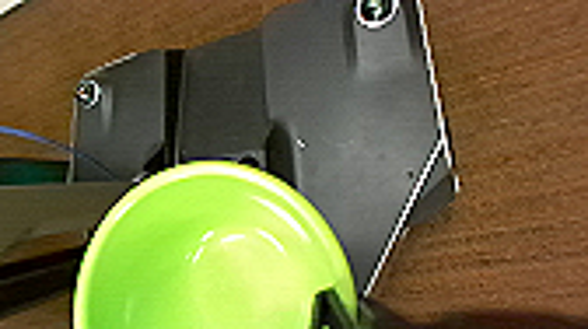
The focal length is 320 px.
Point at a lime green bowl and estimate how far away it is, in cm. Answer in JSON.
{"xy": [211, 253], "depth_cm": 16.9}
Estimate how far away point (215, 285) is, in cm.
16.7
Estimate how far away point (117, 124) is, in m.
0.58
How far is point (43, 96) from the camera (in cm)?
92.3
